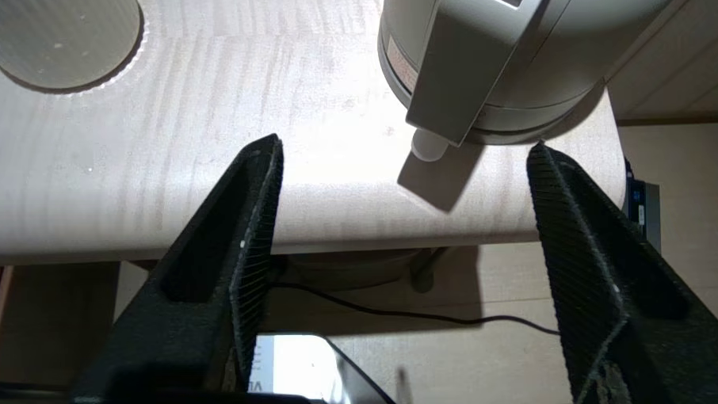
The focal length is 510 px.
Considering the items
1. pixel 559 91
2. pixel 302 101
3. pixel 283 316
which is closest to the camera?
pixel 559 91

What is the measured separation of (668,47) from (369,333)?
768 millimetres

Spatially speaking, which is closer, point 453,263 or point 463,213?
point 463,213

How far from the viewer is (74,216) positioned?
326 mm

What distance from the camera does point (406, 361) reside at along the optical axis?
103.1 centimetres

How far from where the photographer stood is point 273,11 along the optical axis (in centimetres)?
34.5

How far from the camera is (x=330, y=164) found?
337mm

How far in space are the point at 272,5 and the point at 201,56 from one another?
0.06 m

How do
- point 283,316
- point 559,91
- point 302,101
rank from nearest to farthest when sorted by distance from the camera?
point 559,91 → point 302,101 → point 283,316

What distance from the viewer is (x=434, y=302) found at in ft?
3.46

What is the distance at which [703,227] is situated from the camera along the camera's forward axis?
1.13m

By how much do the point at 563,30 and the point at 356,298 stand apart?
0.87 metres

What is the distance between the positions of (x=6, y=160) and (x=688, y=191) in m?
1.28

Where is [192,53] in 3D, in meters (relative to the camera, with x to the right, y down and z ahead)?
(-0.115, -0.102, 0.345)

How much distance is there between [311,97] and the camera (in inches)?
13.65

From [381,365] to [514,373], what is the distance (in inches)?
10.44

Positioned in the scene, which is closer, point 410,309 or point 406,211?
point 406,211

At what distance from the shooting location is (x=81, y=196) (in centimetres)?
32.7

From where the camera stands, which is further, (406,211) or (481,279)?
(481,279)

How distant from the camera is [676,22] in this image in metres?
0.81

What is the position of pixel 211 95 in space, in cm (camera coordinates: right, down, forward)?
(-10.0, -7.2, 34.2)

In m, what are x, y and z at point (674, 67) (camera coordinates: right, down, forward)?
(0.607, -0.259, 0.959)

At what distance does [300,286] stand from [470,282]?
13.65 inches
